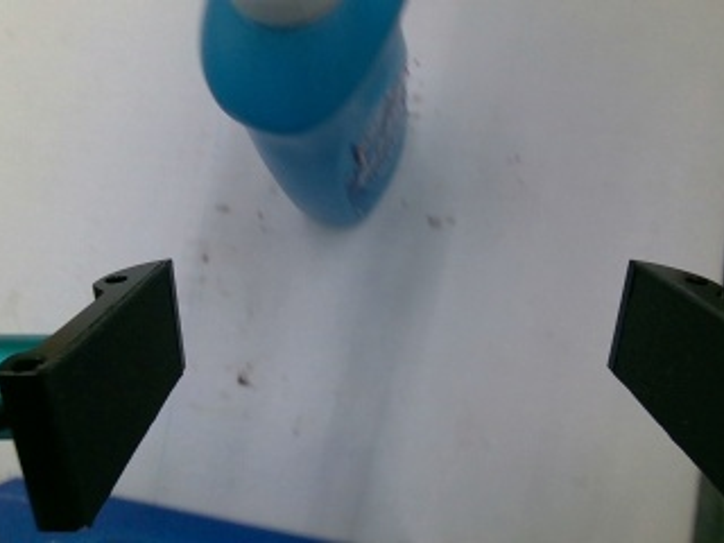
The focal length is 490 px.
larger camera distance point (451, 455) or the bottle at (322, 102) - Point (451, 455)
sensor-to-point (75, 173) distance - 30 centimeters
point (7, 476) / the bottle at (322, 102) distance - 31 centimeters
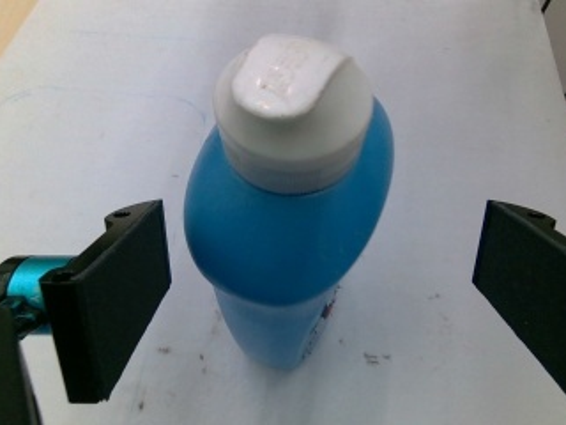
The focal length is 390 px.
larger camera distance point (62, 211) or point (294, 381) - Point (62, 211)
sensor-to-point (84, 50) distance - 36 centimeters
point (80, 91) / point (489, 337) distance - 37 centimeters
